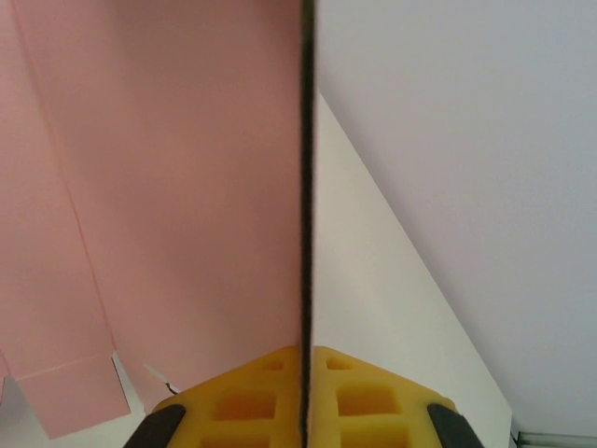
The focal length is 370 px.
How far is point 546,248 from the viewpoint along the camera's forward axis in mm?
450

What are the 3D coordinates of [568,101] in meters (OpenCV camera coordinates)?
(0.275, -0.125, 0.369)

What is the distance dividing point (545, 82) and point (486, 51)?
6.7 centimetres

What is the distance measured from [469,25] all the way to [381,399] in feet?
1.416

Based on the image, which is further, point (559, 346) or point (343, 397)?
point (559, 346)

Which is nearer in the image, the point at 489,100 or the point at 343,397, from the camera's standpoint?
the point at 343,397

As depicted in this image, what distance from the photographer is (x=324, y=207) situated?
1.325 ft

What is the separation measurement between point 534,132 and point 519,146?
21 mm

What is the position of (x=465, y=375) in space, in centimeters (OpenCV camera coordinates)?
(22.5, 20.7, 49.3)

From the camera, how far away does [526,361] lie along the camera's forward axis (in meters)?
0.541

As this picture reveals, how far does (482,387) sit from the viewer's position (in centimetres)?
51.6

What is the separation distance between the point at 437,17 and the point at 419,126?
123 mm

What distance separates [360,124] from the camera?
0.504 meters

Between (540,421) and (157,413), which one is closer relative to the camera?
(157,413)

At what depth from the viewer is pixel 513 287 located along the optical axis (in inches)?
19.60

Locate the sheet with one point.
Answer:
(169, 187)

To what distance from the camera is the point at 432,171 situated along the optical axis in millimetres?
482

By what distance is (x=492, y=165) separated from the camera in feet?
1.436
